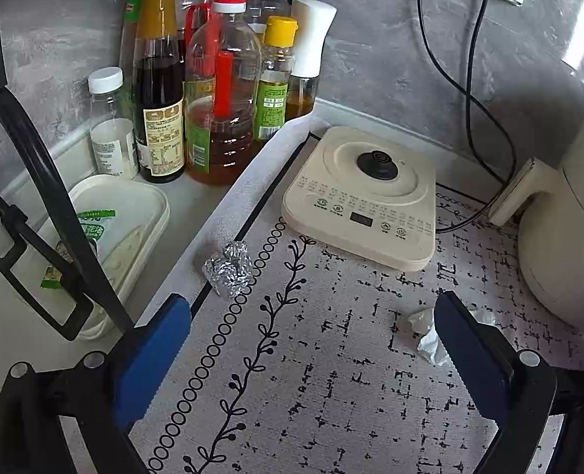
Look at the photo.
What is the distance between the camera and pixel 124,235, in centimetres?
approximately 26.5 centimetres
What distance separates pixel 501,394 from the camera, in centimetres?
approximately 6.0 centimetres
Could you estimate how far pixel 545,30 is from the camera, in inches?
approximately 9.2 inches
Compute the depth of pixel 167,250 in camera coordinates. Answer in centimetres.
approximately 28.5 centimetres
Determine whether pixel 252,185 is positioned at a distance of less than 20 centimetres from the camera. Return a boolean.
false
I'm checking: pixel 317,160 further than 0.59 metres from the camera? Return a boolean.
false
